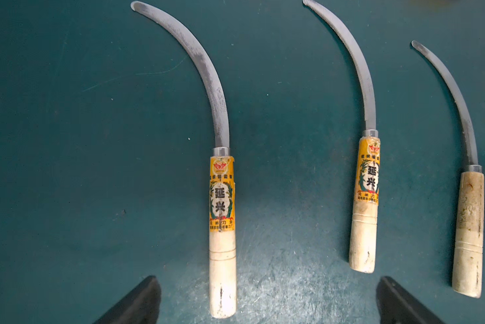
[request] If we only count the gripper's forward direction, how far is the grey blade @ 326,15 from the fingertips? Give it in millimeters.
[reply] Looking down the gripper's axis, the fingertips are behind the grey blade @ 326,15 by 235mm.
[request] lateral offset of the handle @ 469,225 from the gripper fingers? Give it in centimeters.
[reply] Measured left/right from the fingertips, the handle @ 469,225 sits 22.1cm right.
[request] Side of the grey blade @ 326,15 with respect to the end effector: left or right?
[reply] To center on the grey blade @ 326,15, the arm must translate right.
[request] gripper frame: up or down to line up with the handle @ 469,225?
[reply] To aim directly at the handle @ 469,225, the end effector must shift, in its own frame, down.
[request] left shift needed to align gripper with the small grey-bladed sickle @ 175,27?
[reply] yes
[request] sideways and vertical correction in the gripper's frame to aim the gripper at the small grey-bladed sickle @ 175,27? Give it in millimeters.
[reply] To line the gripper up with the small grey-bladed sickle @ 175,27 in its own frame, it should move 91mm left and 106mm up.
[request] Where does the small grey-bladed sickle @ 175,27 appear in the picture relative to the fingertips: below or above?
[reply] The small grey-bladed sickle @ 175,27 appears above the fingertips in the picture.
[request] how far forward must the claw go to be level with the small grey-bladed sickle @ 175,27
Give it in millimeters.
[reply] Measured along the approach axis, the fingertips are short of the small grey-bladed sickle @ 175,27 by 190mm.
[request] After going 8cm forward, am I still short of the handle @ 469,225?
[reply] yes
